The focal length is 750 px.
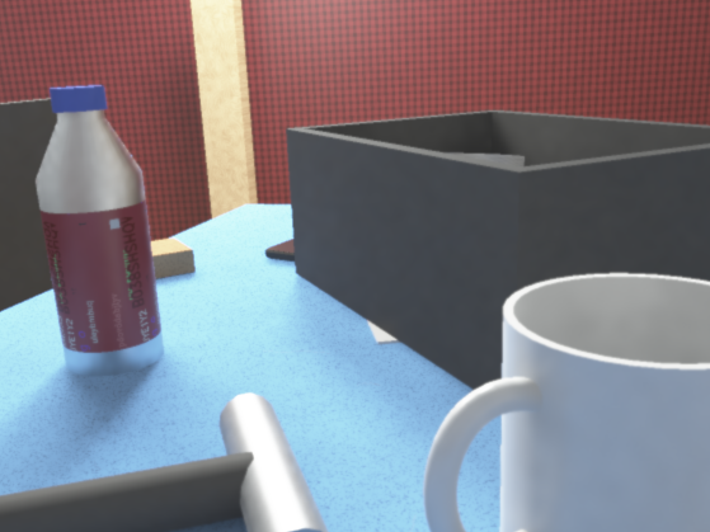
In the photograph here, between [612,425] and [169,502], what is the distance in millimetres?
163

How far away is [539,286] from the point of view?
269 mm

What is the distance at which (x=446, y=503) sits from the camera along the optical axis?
21.4 cm

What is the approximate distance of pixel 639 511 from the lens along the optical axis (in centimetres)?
21.0

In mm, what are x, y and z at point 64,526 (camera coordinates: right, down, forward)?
(-106, 94, 268)

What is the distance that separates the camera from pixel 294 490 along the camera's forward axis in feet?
0.883

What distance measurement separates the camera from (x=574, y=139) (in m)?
0.575

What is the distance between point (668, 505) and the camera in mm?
207

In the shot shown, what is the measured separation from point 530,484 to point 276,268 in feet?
1.463

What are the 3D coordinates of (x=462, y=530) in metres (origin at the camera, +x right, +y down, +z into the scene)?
(0.032, 0.078, 0.221)

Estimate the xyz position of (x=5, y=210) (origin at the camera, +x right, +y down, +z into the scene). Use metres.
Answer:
(-0.434, -0.069, 0.922)

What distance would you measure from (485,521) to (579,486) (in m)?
0.083

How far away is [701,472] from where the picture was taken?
0.204m

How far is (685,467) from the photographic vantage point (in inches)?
8.01

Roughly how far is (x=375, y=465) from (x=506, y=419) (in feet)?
0.342

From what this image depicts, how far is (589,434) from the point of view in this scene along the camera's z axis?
0.211 m
